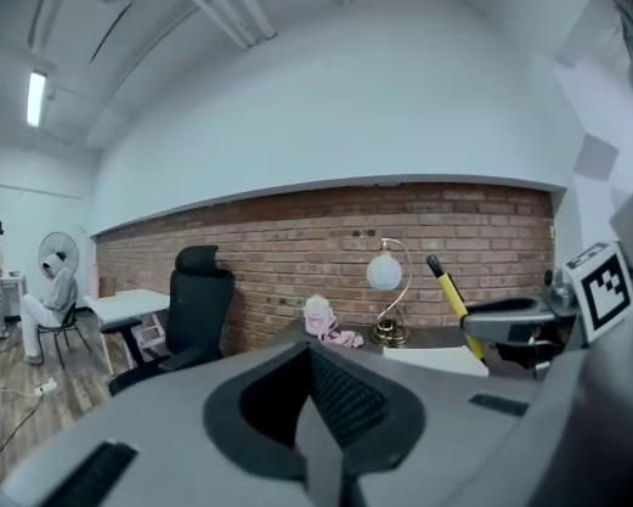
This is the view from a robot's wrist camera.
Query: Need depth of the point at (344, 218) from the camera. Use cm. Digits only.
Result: 88.3
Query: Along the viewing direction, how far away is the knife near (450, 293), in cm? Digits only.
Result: 18.8
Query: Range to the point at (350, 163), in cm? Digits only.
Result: 73.8
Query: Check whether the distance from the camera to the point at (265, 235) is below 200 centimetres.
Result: Yes.
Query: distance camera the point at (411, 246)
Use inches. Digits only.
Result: 31.4
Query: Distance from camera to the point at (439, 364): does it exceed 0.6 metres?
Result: No.
